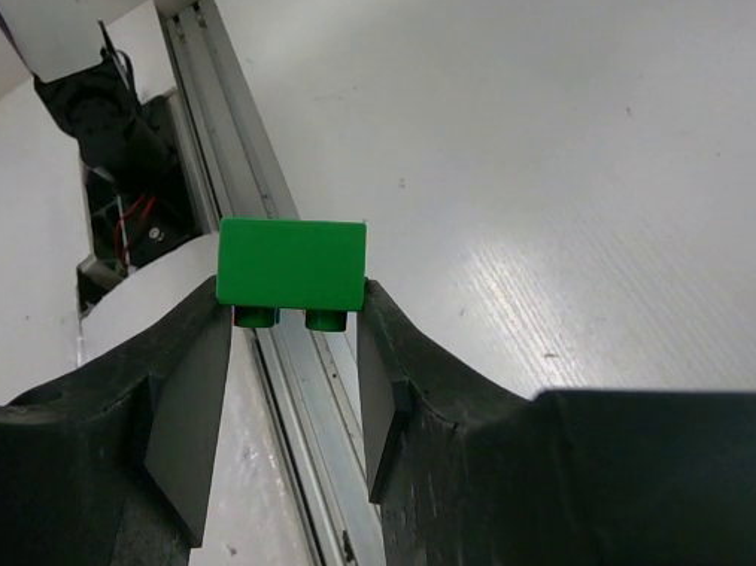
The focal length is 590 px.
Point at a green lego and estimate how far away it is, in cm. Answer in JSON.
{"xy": [278, 264], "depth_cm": 12.6}
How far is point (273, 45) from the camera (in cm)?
59.4
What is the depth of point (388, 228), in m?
0.426
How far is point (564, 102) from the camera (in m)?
0.416
